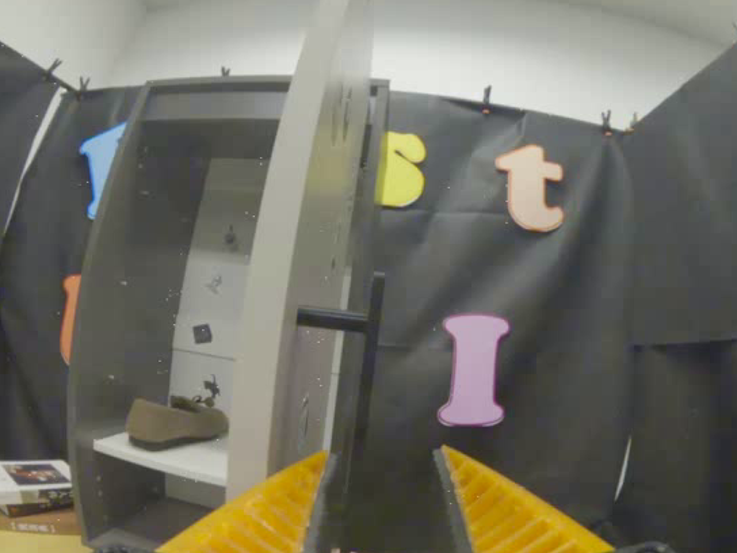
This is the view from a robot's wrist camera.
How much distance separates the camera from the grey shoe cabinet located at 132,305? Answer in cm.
I'd estimate 65.1 cm.
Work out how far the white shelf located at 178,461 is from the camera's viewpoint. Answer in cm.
Its depth is about 52.7 cm.
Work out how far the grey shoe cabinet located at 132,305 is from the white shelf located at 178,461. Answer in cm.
Just about 29.5 cm.
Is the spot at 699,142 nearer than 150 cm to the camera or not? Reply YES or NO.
YES
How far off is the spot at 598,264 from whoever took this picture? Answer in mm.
It's about 1050 mm away.
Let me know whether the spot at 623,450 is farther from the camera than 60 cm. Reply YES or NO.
YES
